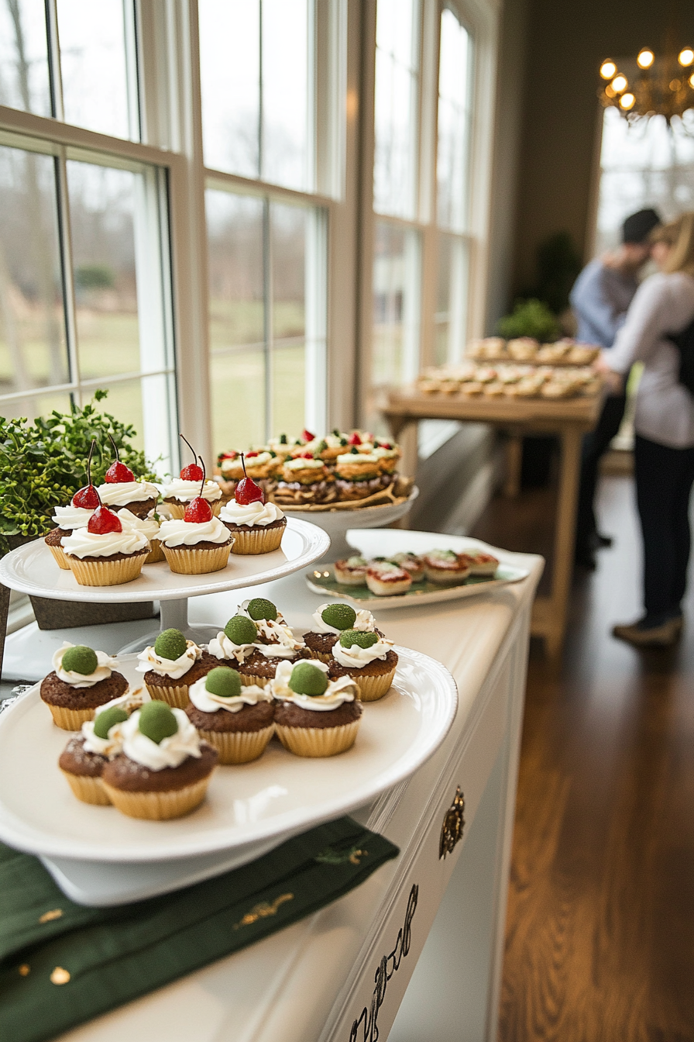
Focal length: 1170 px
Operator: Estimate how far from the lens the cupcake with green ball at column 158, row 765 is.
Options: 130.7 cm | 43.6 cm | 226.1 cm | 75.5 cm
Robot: 75.5 cm
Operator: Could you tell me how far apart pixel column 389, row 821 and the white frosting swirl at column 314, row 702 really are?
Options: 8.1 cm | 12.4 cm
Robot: 12.4 cm
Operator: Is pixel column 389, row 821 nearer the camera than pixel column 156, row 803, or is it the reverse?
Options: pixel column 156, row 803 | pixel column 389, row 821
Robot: pixel column 156, row 803
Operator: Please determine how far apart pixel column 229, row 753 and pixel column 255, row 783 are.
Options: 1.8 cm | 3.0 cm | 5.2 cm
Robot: 3.0 cm
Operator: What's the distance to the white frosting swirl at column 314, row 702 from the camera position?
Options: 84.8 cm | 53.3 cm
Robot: 84.8 cm
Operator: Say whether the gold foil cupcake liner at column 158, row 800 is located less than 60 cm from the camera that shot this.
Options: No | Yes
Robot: No
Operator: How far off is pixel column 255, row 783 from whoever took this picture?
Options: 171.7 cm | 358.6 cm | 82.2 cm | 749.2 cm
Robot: 82.2 cm
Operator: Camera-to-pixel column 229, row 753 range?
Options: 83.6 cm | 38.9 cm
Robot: 83.6 cm
